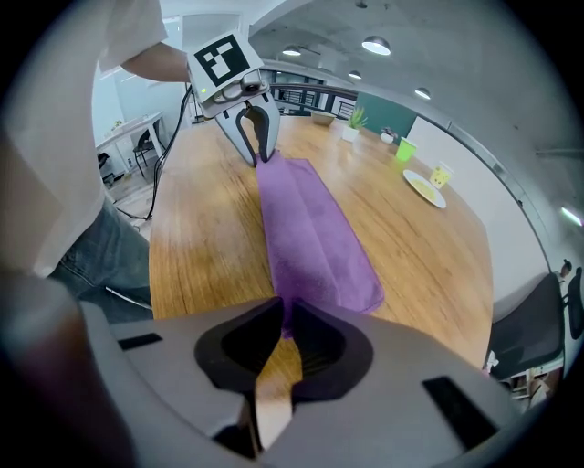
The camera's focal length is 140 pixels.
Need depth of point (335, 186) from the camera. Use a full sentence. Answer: The camera is separated from point (335, 186) by 23 centimetres.
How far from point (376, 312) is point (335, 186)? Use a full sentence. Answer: The estimated distance from point (376, 312) to point (335, 186) is 19 centimetres.
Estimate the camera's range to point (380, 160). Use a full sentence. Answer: Point (380, 160) appears at a camera distance of 36 centimetres.
